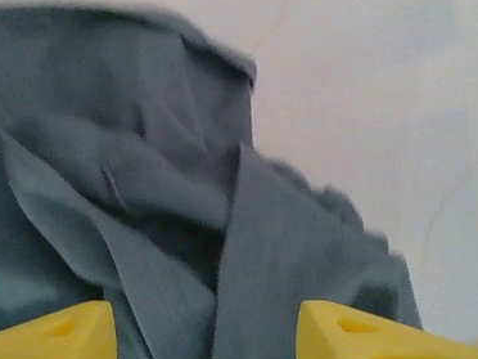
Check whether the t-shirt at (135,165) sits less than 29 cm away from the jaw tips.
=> yes
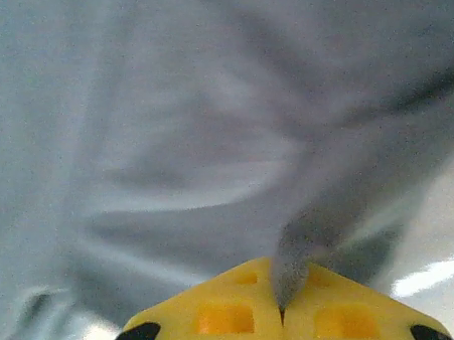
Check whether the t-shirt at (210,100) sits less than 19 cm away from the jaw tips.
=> yes
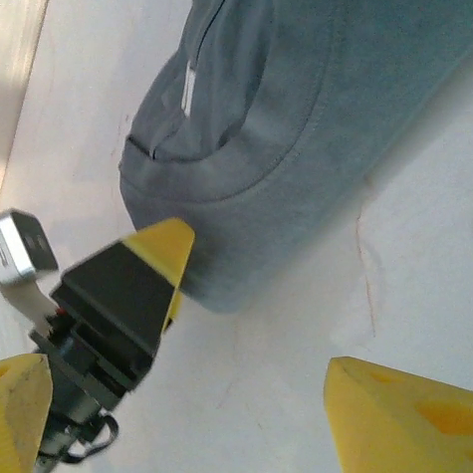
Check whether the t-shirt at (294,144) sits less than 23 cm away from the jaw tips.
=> yes
